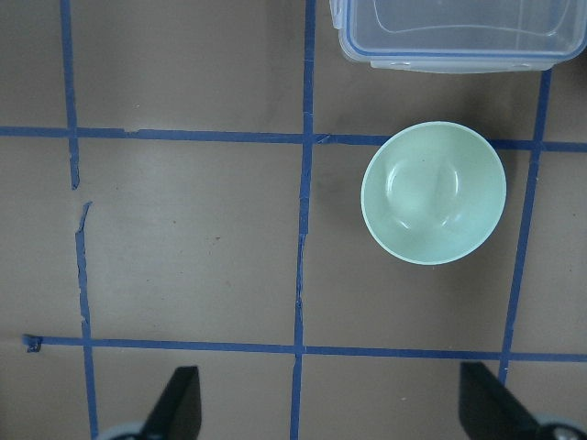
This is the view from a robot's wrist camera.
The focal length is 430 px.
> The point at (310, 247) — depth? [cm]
46.6cm
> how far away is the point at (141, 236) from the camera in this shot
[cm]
46.5cm
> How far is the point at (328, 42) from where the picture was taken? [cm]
42.2cm
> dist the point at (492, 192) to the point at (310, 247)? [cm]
19.0cm
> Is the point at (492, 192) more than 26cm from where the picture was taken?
yep
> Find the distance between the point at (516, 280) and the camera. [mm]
471mm
